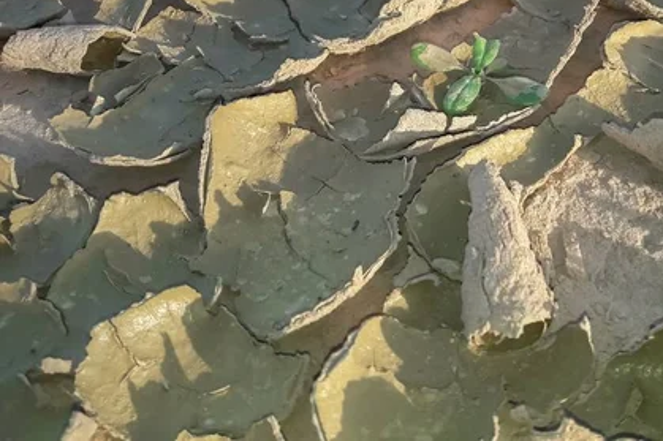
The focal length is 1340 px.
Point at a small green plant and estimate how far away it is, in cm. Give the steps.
Location: (477, 76)
Opposite edges: (412, 57), (546, 95)
Span in the image = √((546 − 412)² + (95 − 57)²) = 139 px
Actual span ≈ 4.7 cm
Distance from the camera = focal length × actual span / span in the image = 1340 × 4.7 / 139 = 45.3 cm
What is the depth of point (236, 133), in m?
0.432
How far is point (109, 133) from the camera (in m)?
0.444
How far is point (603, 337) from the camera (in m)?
0.388
